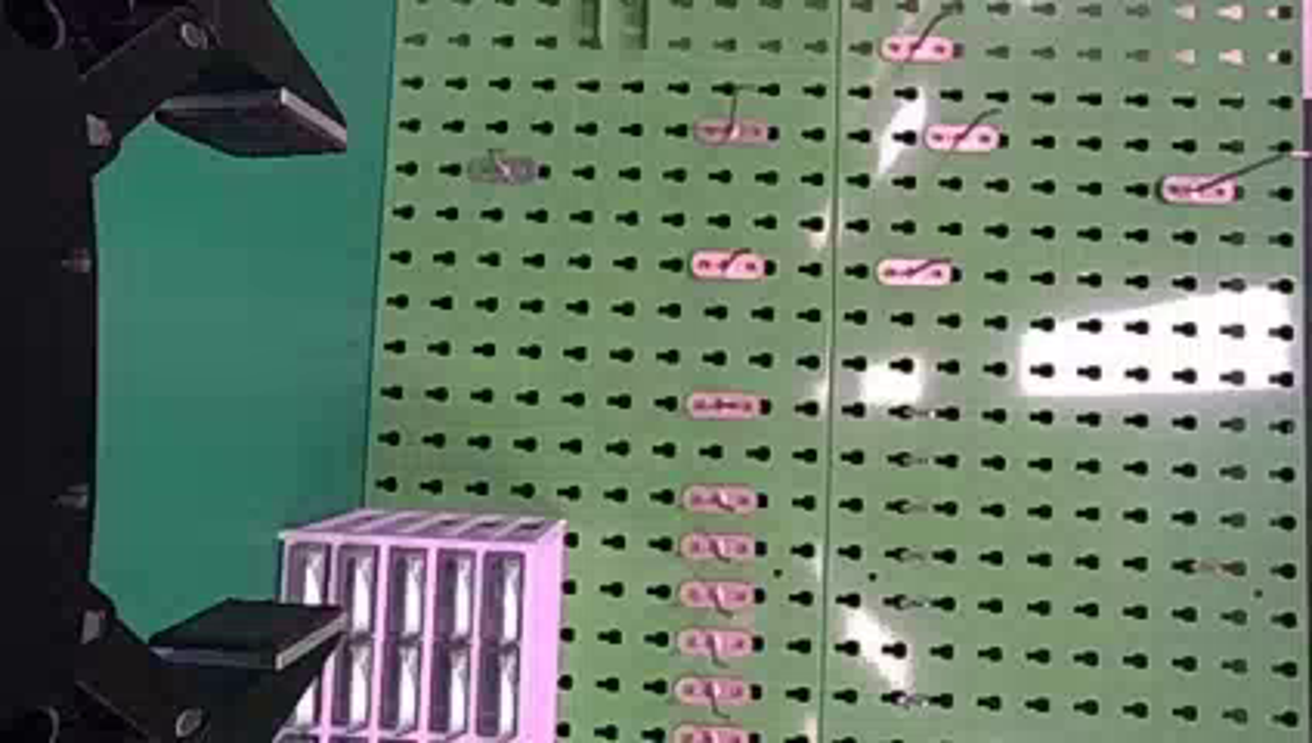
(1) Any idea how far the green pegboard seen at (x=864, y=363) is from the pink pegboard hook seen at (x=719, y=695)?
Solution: Around 38.8 cm
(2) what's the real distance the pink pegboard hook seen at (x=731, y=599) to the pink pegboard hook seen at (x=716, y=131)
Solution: Around 50.3 cm
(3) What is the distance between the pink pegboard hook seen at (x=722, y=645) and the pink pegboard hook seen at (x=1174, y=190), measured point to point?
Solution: Around 68.6 cm
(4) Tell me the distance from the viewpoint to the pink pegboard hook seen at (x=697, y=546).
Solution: Around 70.6 cm
